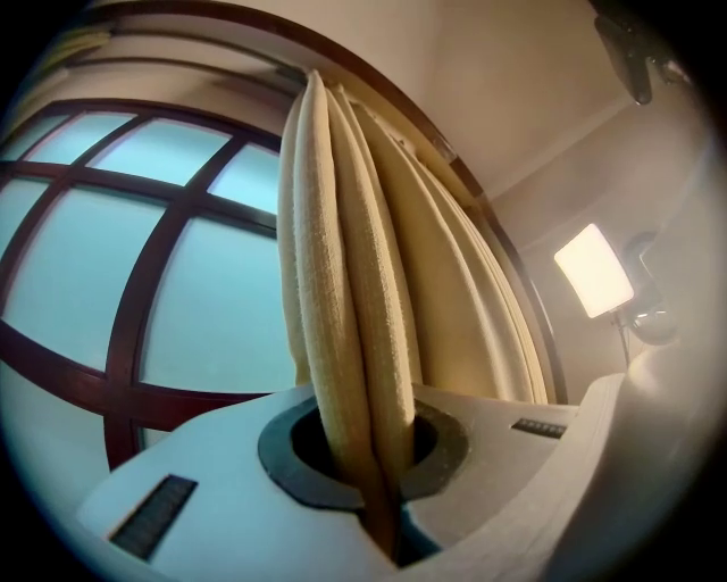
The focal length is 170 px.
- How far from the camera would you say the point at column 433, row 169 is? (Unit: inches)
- roughly 29.3 inches
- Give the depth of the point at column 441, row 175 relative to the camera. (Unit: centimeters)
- roughly 72.8 centimeters
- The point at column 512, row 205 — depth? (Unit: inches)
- roughly 48.4 inches
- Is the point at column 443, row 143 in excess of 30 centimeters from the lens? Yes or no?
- yes
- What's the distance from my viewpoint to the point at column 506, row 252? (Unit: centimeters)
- roughly 82.6 centimeters
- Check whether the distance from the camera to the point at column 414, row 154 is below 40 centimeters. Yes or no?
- no
